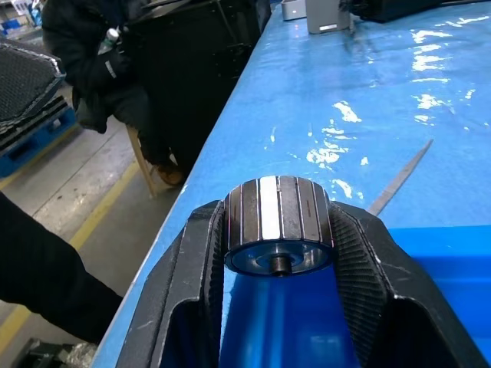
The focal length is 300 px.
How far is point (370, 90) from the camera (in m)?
0.318
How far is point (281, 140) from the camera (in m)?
0.277
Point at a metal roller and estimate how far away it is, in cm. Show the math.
Location: (278, 237)
Edges: (225, 226), (330, 226)
Apparent span = 330 − 225 = 105 px
Real span ≈ 3.1 cm
Depth = focal length × real span / apparent span = 300 × 3.1 / 105 = 8.9 cm
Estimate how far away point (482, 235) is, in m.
0.102
